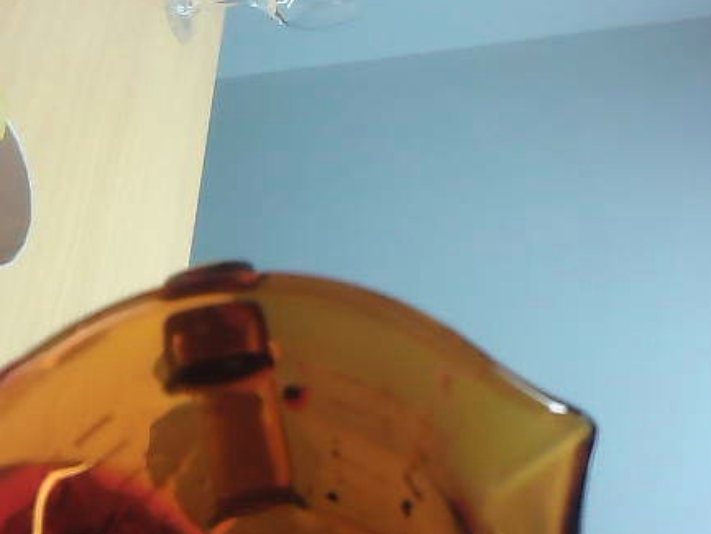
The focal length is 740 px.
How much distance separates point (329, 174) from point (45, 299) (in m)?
1.783

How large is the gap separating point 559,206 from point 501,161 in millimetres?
232

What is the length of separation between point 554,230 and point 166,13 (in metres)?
1.433

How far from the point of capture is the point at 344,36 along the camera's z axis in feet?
8.116

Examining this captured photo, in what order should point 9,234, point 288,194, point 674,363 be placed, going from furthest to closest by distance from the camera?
point 288,194
point 674,363
point 9,234

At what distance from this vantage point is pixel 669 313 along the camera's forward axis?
71.29 inches

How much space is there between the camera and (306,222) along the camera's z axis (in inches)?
85.30

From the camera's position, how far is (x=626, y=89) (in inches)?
88.24

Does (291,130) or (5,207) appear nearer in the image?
(5,207)

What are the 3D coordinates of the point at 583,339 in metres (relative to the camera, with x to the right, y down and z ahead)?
(0.553, 0.175, 1.816)

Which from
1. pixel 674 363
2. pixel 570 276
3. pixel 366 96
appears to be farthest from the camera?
pixel 366 96

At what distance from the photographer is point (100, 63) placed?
2.065ft

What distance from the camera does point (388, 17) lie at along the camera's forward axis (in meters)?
2.396

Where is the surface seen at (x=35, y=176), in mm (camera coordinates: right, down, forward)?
(-221, -62, 516)

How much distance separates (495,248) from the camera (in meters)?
2.007

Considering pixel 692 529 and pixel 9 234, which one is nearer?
pixel 9 234

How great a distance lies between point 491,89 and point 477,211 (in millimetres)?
495

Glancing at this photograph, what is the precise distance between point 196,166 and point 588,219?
1421mm

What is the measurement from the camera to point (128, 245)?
65.4cm

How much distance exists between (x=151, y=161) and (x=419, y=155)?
159.7 centimetres

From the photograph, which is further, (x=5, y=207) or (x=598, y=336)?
(x=598, y=336)

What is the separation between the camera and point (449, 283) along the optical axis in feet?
6.468

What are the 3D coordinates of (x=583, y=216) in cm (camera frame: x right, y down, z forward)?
(61.4, -13.7, 201.6)
